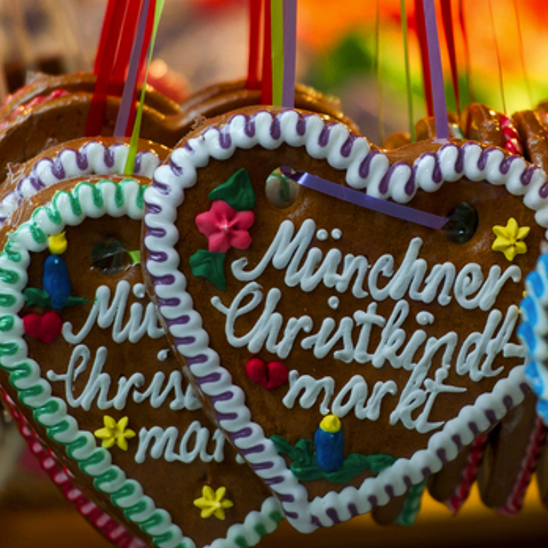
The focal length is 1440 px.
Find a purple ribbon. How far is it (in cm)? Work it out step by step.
Location: (364, 199)
Edges: (279, 169), (444, 225)
Apparent span = √((444 - 279)² + (225 - 169)²) = 174 px
Real span ≈ 6.1 cm
Depth = focal length · real span / apparent span = 1440 · 6.1 / 174 = 50.5 cm
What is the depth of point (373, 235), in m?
0.510
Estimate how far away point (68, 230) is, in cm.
51.2
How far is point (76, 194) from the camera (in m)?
0.506
